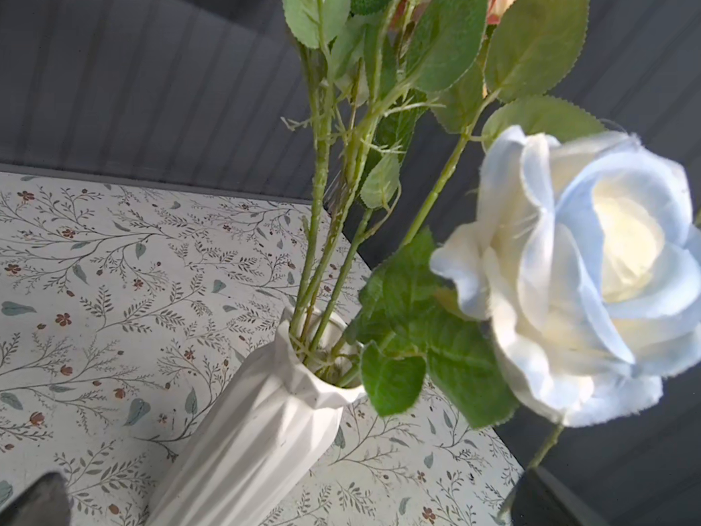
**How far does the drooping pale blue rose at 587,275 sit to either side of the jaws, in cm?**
7.5 right

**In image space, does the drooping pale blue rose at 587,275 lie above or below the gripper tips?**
above

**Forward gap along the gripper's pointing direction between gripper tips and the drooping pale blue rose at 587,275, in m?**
0.034

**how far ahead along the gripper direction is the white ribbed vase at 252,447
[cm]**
14.1

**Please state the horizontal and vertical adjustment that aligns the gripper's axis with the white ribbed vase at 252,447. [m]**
0.022 left; 0.153 down

